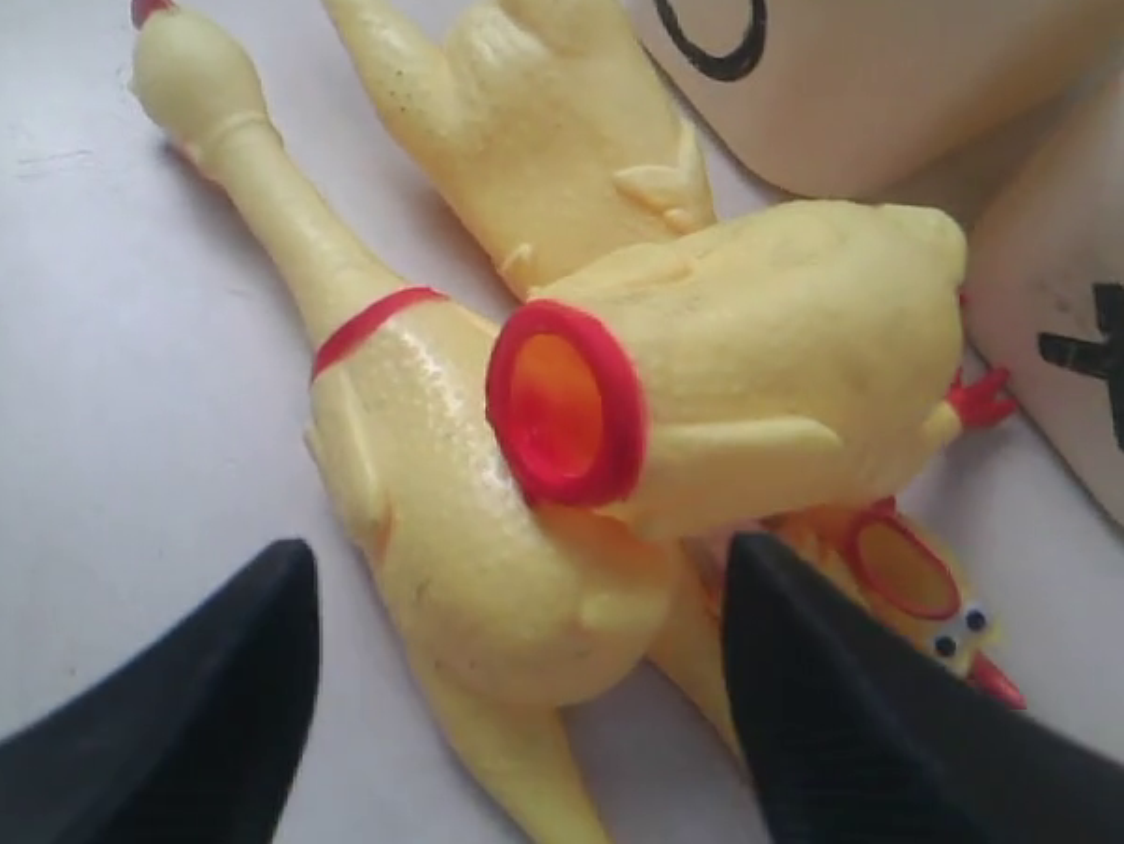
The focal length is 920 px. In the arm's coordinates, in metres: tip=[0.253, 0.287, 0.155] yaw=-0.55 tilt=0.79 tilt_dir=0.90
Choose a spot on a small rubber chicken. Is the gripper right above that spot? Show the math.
Small rubber chicken: at (540, 120)
Spot straight below the gripper: (444, 690)
Offset right in the picture: about 0.023 m
Offset up in the picture: about 0.178 m
Picture right, in the arm's axes = (cos(yaw), sin(yaw)) = (cos(-0.55), sin(-0.55)) = (0.853, -0.523)
Picture up, in the arm's axes = (-sin(yaw), cos(yaw)) = (0.523, 0.853)
Move = offset right * picture right + offset up * picture up = 0.023 * (0.853, -0.523) + 0.178 * (0.523, 0.853) = (0.113, 0.140) m
New position = tip + move = (0.253, 0.287) + (0.113, 0.140) = (0.366, 0.427) m
Distance to move = sqrt(0.113^2 + 0.140^2) = 0.180 m
Lined up (within 0.02 m)? 0.180 >= 0.02, so no
